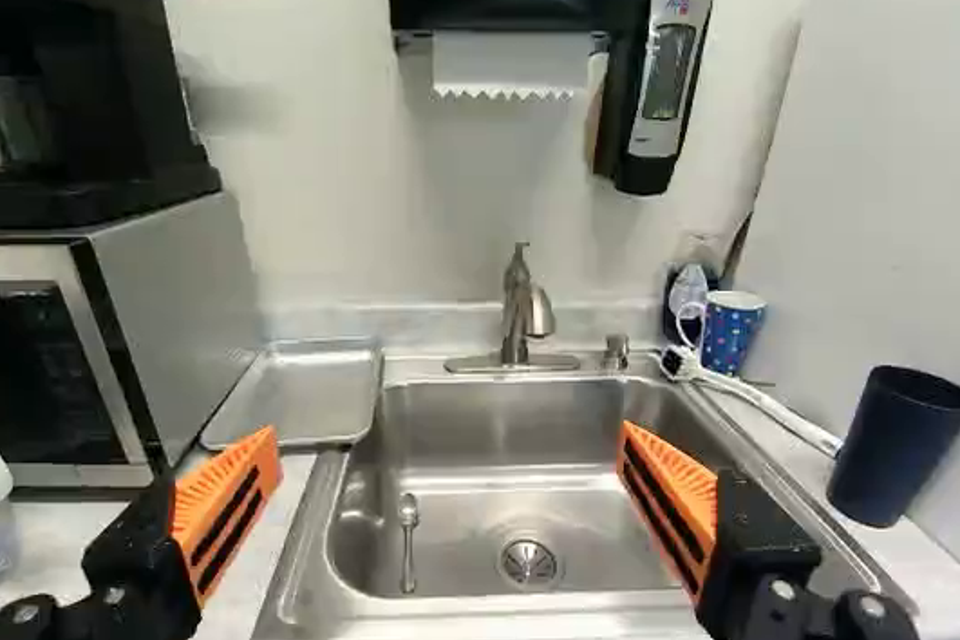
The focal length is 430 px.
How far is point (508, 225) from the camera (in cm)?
82.4
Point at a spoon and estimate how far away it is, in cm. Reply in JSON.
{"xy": [409, 546], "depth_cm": 69.7}
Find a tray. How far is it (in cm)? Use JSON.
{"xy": [299, 391], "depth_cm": 75.0}
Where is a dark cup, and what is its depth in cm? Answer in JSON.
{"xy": [899, 451], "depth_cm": 43.9}
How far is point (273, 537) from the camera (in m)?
0.483
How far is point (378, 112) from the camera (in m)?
0.731
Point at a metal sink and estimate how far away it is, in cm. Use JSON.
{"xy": [575, 622], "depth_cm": 39.8}
